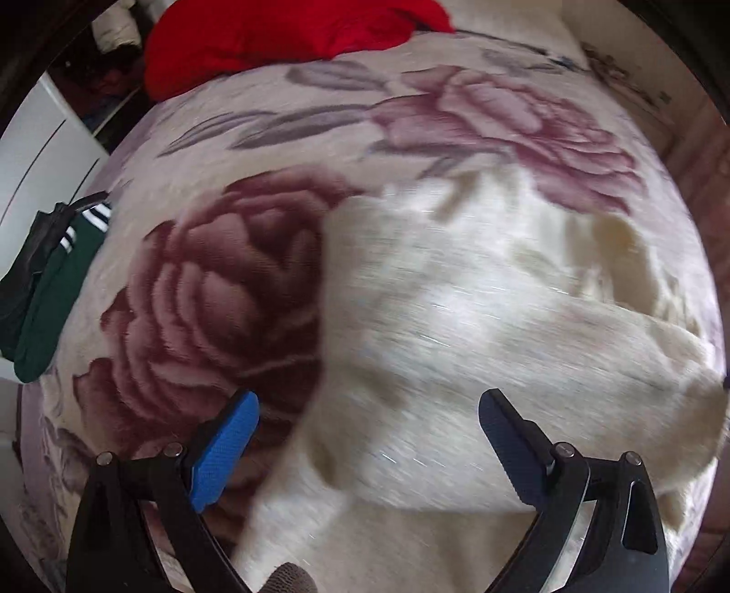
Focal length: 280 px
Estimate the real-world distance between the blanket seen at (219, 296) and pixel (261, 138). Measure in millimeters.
My estimate is 217 mm.
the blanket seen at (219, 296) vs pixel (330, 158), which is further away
Pixel (330, 158).
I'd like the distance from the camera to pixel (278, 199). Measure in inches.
10.3 in or so.
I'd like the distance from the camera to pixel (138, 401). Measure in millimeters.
203 mm from the camera.
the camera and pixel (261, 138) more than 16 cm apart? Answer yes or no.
yes
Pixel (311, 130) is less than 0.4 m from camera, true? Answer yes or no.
yes
